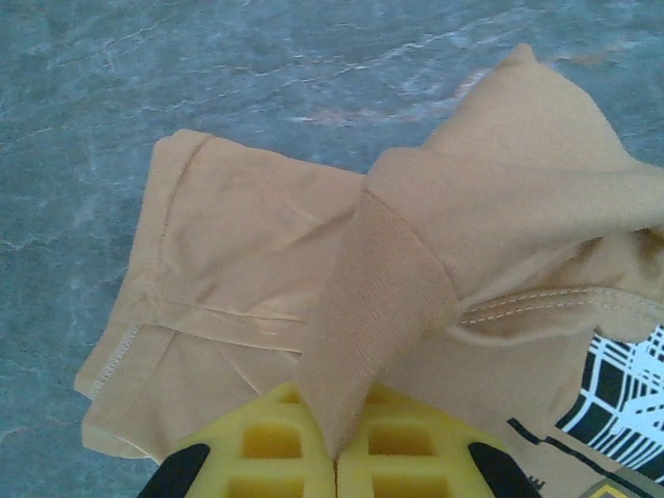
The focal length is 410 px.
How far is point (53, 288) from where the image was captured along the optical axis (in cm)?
25.3

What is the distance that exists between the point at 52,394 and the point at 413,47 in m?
0.297

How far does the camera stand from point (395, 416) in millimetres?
72

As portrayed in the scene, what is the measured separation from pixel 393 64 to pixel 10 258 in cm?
26.9

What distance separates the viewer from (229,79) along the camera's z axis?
0.243 metres

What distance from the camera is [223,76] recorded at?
0.799ft

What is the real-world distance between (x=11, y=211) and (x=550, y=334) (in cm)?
32.0

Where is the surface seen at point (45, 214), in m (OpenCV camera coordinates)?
(-0.187, -0.020, 0.259)

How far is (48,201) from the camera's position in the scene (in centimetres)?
25.9

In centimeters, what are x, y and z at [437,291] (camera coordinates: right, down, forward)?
(1.6, 0.7, 6.6)

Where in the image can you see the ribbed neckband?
(363, 311)

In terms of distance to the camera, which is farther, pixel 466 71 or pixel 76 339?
pixel 76 339

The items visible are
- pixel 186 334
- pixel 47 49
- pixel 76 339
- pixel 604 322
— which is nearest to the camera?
pixel 604 322

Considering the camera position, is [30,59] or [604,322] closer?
[604,322]

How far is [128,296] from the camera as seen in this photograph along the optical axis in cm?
21.9

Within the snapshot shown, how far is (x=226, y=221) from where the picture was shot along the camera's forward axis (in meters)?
0.213

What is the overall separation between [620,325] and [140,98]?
283 millimetres

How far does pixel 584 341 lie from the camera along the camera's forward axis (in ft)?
0.529
